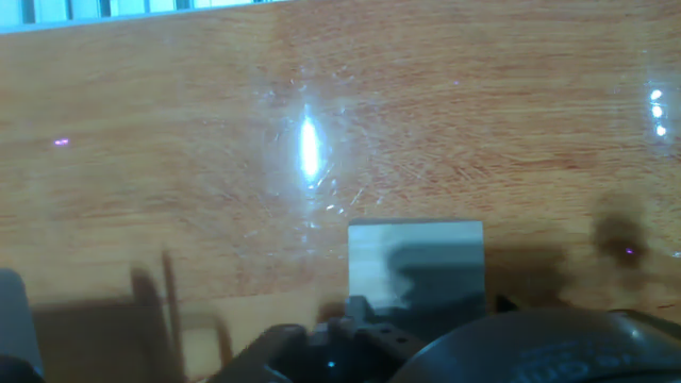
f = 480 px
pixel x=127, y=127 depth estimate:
0.29 meters
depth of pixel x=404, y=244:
0.23 meters
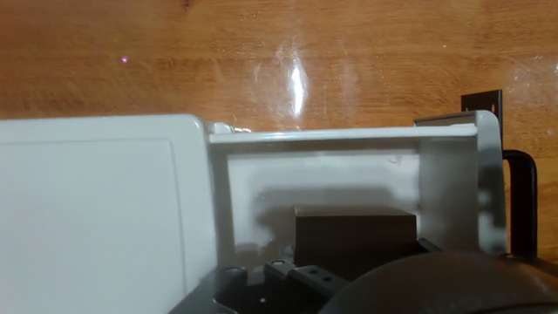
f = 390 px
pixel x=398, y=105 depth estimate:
0.38 meters
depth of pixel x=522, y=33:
0.38 meters
